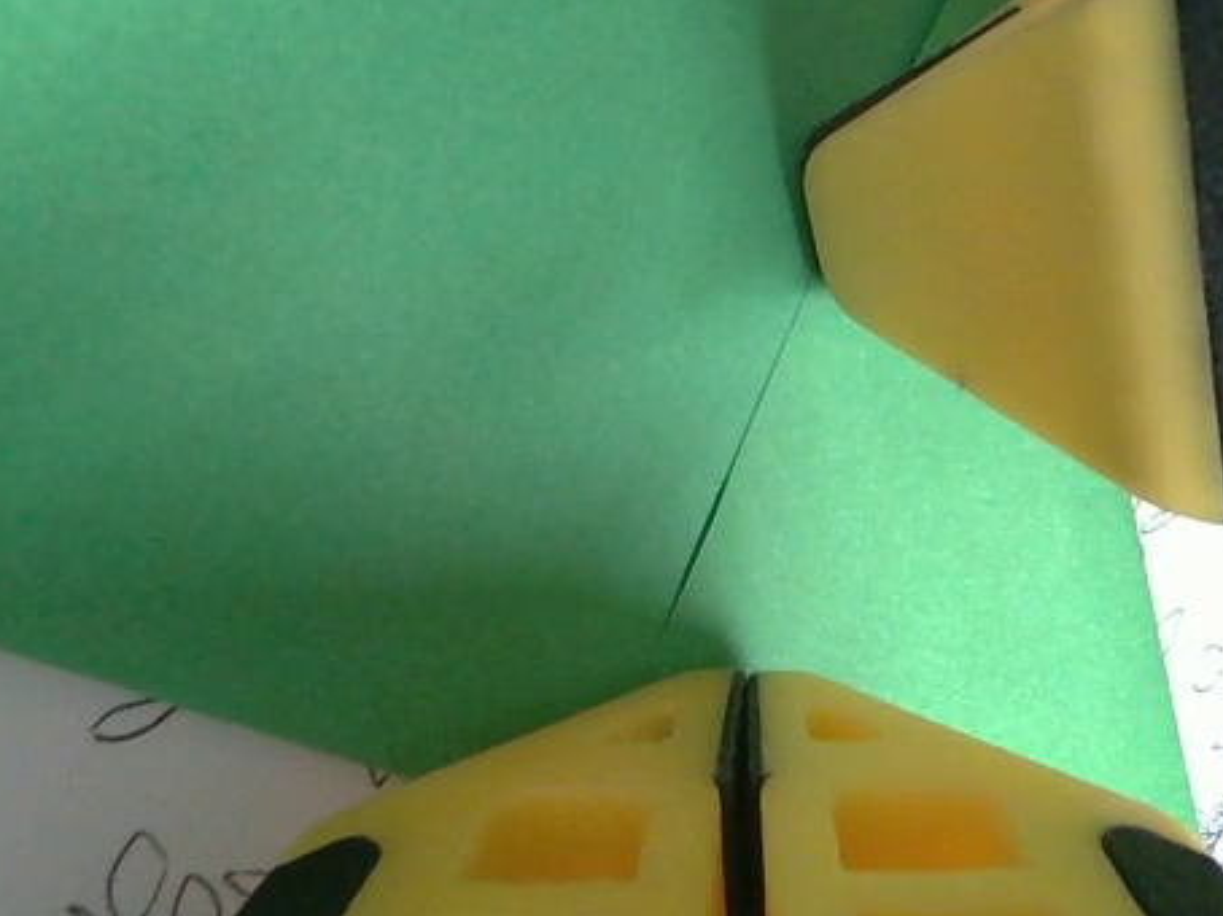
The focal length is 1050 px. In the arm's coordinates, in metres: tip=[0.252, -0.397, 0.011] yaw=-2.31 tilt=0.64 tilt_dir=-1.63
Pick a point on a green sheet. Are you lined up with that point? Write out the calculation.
Green sheet: pixel (343, 66)
Spot straight below the gripper: (730, 719)
Gap right in the image ~ -0.031 m
Gap up in the image ~ 0.055 m
Image right, in the arm's axes = (cos(yaw), sin(yaw)) = (cos(-2.31), sin(-2.31)) = (-0.674, -0.739)
Image up, in the arm's axes = (-sin(yaw), cos(yaw)) = (0.739, -0.674)
Move = gap right * image right + gap up * image up = -0.031 * (-0.674, -0.739) + 0.055 * (0.739, -0.674) = (0.062, -0.014) m
New position = tip + move = (0.252, -0.397) + (0.062, -0.014) = (0.314, -0.411) m
Distance to move = sqrt(0.062**2 + (-0.014)**2) = 0.064 m
Lined up (within 0.02 m)? 0.064 >= 0.02, so no
